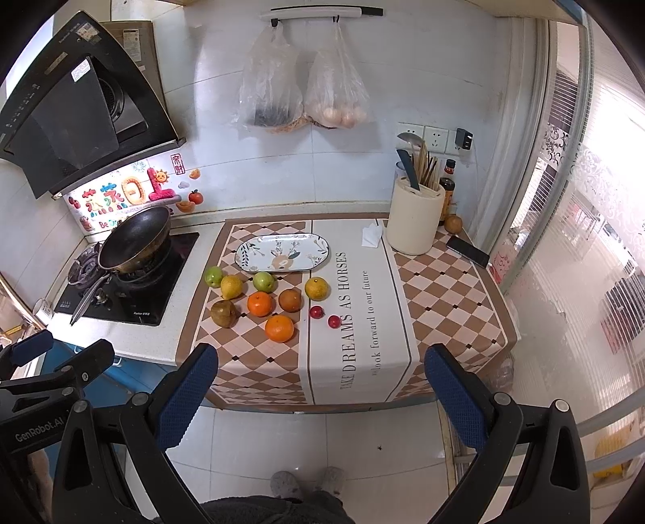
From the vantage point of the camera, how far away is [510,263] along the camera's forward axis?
0.679 m

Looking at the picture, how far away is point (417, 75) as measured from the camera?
50.5 centimetres

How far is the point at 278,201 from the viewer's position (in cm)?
84.8

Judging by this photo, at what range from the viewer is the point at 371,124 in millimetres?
640

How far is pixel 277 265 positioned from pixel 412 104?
24.92 inches

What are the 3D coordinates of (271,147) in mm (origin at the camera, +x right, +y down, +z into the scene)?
(-153, -394, 693)

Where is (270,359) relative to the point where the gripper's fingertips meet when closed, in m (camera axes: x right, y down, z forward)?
(-0.111, 0.150, 0.387)

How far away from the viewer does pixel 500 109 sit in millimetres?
530

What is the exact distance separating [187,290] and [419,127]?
85.9 cm

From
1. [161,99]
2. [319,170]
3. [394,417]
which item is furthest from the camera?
[394,417]

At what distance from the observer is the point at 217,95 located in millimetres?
545

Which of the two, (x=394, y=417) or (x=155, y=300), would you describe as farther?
(x=394, y=417)

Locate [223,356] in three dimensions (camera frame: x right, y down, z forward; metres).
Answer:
(-0.224, 0.188, 0.519)

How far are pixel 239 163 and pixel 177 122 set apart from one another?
0.266m

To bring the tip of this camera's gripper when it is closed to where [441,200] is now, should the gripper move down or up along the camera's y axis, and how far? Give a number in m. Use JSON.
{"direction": "up", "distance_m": 0.234}

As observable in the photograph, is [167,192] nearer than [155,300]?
No

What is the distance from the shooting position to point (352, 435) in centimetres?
101.0

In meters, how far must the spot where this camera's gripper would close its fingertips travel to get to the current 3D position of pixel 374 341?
0.439

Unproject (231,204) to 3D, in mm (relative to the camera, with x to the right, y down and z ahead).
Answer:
(-324, -253, 844)

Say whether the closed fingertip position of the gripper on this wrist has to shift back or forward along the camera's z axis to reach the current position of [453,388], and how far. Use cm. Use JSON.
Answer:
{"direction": "back", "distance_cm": 5.3}

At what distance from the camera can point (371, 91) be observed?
560 mm

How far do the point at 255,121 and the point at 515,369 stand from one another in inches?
47.29

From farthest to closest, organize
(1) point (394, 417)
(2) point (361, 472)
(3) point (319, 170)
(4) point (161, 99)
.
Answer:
(1) point (394, 417), (2) point (361, 472), (3) point (319, 170), (4) point (161, 99)

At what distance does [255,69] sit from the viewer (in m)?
0.430

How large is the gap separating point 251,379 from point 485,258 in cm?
78.2

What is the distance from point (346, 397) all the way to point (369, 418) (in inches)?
23.29

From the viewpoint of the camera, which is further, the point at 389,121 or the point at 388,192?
the point at 388,192
